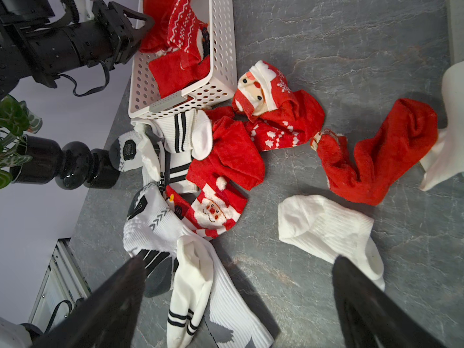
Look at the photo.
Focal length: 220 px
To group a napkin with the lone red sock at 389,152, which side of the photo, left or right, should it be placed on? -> right
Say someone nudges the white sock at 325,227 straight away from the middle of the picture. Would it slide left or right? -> right
